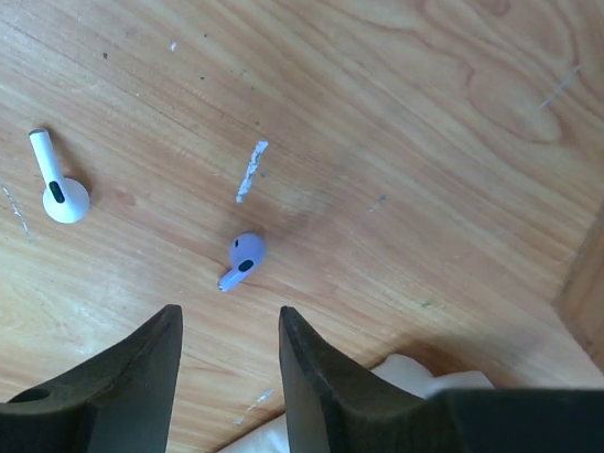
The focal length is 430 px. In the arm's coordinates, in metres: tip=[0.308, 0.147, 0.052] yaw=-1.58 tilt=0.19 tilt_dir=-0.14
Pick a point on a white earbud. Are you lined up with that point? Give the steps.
White earbud: pixel (66, 198)
Where the gripper would land: (230, 261)
Error right in the image ≈ -0.054 m
Error up in the image ≈ 0.035 m
Image right, in the arm's axes = (cos(yaw), sin(yaw)) = (cos(-1.58), sin(-1.58)) = (-0.009, -1.000)
Image up, in the arm's axes = (-sin(yaw), cos(yaw)) = (1.000, -0.009)
Move = error right · image right + error up · image up = -0.054 · (-0.009, -1.000) + 0.035 · (1.000, -0.009) = (0.035, 0.054) m
New position = tip + move = (0.308, 0.147) + (0.035, 0.054) = (0.343, 0.201) m
Distance to move = √(0.035² + 0.054²) = 0.064 m
Lined up (within 0.02 m)? 0.064 ≥ 0.02, so no
